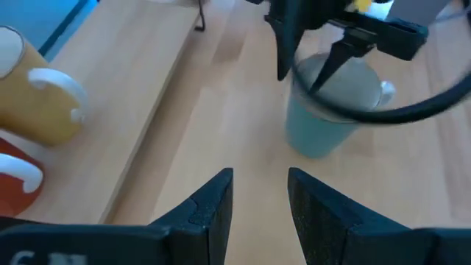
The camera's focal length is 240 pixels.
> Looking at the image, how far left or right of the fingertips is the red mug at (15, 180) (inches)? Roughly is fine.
Left 10 inches
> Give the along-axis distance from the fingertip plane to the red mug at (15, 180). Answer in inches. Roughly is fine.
5 inches
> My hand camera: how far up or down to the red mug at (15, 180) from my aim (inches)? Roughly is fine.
Down 3 inches
